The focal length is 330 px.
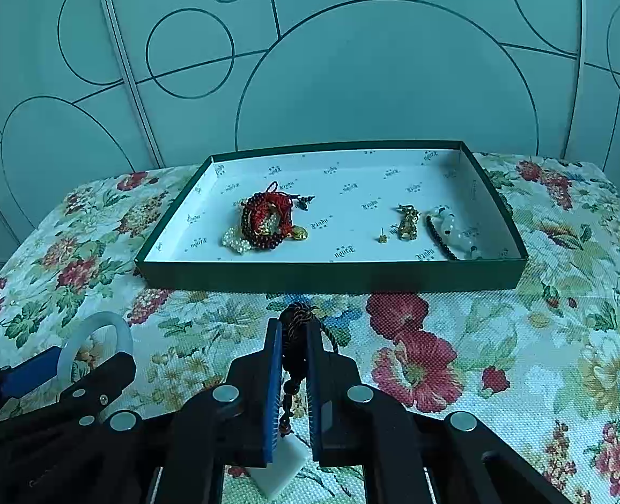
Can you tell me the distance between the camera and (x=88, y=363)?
23.1 cm

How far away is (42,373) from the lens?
155 mm

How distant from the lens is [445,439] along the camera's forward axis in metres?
0.066

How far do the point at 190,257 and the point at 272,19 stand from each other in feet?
1.109

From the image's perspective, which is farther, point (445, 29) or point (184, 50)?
point (184, 50)

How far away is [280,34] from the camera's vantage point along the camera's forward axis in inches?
15.19

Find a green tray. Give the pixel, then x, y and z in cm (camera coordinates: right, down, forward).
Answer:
(331, 276), at (1.6, 1.8, 24.8)

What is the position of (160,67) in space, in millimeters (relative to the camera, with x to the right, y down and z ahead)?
(-235, -293, 427)

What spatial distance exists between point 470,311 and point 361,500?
15.8 centimetres

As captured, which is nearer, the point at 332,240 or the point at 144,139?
the point at 332,240

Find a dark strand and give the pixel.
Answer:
(440, 241)

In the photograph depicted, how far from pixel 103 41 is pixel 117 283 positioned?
1.378 ft

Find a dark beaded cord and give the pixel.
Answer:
(294,318)

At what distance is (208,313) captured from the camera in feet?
0.873

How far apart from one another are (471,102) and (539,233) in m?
0.237

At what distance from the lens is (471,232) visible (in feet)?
0.967

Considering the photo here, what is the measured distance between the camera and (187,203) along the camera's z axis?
36.4cm

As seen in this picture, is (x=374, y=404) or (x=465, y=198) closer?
(x=374, y=404)

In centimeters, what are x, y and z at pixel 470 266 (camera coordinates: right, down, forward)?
(11.9, 1.1, 22.5)

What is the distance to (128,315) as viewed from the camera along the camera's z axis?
270 mm

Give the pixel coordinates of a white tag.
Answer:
(281, 472)
